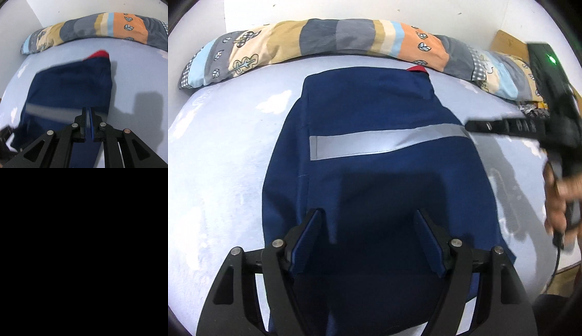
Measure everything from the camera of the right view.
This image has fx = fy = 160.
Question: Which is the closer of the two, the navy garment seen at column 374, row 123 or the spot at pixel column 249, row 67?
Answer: the navy garment seen at column 374, row 123

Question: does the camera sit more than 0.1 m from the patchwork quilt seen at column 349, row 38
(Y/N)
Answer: Y

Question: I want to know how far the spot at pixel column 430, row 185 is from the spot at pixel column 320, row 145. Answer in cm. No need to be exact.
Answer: 9 cm

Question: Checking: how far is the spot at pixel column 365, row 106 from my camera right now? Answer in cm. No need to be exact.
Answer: 15 cm

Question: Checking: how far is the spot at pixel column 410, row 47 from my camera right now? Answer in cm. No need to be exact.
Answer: 35 cm

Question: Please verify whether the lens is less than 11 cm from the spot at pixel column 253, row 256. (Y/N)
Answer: Y

